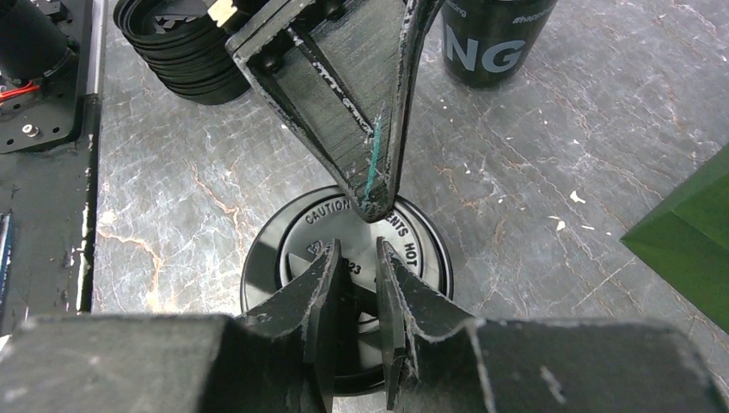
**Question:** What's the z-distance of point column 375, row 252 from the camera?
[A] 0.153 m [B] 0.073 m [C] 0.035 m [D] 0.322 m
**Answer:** [A] 0.153 m

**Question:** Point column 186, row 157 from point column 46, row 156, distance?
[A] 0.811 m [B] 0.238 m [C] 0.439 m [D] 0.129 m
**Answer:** [D] 0.129 m

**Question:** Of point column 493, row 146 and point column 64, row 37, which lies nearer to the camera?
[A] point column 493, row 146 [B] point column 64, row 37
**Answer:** [A] point column 493, row 146

